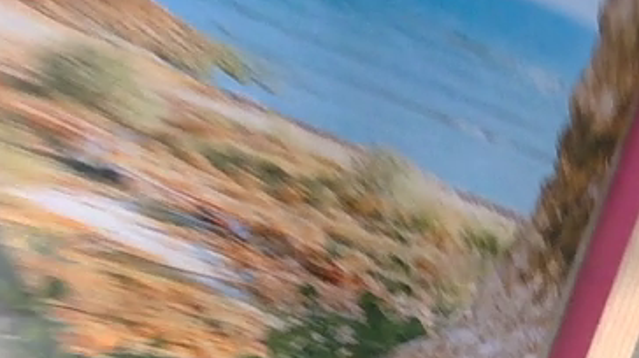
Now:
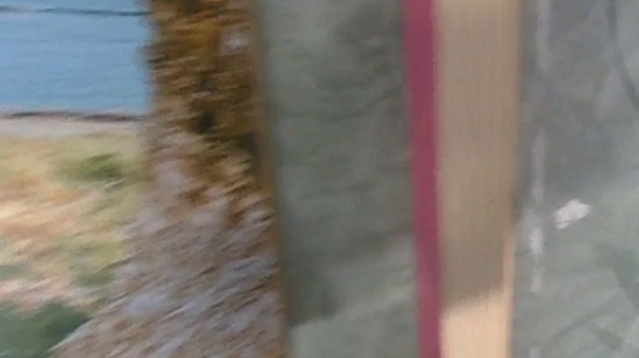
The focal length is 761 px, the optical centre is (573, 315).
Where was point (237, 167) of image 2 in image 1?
[556, 268]
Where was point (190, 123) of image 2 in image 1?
[546, 233]
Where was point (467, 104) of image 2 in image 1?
out of view
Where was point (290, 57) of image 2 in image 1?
[604, 209]
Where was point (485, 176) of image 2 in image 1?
out of view
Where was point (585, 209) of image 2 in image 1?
out of view
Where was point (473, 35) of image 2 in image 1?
out of view
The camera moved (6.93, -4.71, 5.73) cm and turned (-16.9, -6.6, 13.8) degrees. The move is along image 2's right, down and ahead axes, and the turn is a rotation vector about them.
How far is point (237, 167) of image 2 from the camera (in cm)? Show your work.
Match in image 1: (556, 268)
Lens distortion: small
With the camera's turn undone = (556, 268) rotated by (16.9, 6.6, -13.8) degrees = (606, 28)
Parallax in x = 606 - 237 = 369 px
Pixels from centre = 606 - 573 = 33 px
Depth = (focal length * move right - pixels from centre * move ahead) / parallax = (761 * 6.93 - 33 * 5.73) / 369 = (5273.73 - 189.09) / 369 = 5084.64 / 369 = 13.8 cm
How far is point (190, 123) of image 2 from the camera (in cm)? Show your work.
Match in image 1: (546, 233)
Lens distortion: small
With the camera's turn undone = (546, 233) rotated by (16.9, 6.6, -13.8) degrees = (586, -8)
Parallax in x = 586 - 190 = 396 px
Pixels from centre = 586 - 573 = 13 px
Depth = (focal length * move right - pixels from centre * move ahead) / parallax = (761 * 6.93 - 13 * 5.73) / 396 = (5273.73 - 74.49) / 396 = 5199.24 / 396 = 13.1 cm
